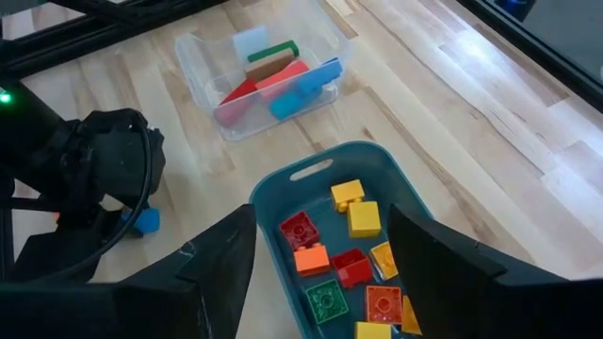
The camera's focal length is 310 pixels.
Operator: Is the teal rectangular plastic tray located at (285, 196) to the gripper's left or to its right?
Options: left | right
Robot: left
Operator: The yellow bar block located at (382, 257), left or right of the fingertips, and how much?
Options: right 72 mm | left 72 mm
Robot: right 72 mm
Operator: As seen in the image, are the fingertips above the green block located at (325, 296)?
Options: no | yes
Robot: yes
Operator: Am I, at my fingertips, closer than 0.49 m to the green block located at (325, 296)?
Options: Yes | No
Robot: Yes
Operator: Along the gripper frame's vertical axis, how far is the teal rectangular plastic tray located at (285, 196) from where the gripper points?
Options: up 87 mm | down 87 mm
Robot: down 87 mm
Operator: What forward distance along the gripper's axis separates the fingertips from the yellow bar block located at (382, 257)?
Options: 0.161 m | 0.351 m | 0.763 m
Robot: 0.161 m
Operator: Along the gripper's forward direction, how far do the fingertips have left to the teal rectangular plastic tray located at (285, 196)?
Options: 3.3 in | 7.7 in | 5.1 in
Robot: 7.7 in
